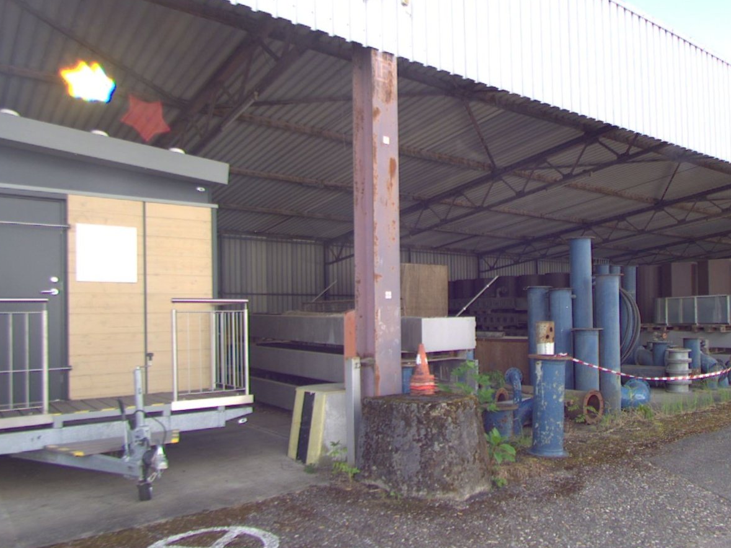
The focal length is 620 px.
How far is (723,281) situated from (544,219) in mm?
7871

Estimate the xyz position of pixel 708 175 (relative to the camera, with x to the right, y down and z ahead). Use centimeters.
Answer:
(1001, -278, 1722)

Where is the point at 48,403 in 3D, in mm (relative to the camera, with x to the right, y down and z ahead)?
(-2941, 1176, 5991)

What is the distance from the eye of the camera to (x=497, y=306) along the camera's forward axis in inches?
735

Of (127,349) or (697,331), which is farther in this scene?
(697,331)

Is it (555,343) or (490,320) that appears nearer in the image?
(555,343)

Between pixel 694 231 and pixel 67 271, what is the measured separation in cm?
2600

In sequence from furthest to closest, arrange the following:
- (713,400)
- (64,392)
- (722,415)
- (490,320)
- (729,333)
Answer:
(490,320)
(729,333)
(713,400)
(722,415)
(64,392)

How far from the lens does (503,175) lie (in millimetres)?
16207

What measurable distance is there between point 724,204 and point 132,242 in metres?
21.0

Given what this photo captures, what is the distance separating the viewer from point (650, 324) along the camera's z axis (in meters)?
14.1

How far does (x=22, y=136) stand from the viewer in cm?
586

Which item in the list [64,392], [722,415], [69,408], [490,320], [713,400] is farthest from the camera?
[490,320]

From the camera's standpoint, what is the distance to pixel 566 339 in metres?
8.51

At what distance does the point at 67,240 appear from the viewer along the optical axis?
627 centimetres

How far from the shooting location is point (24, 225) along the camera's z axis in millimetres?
6149

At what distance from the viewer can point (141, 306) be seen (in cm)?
662

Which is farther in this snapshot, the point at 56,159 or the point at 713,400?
the point at 713,400

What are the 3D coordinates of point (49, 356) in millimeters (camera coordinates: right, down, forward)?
(-3008, 769, 6189)

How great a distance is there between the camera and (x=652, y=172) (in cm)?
1658

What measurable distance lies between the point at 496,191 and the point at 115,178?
12.8 metres

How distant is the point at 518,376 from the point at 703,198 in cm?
1629

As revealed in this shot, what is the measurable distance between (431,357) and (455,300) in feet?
44.7
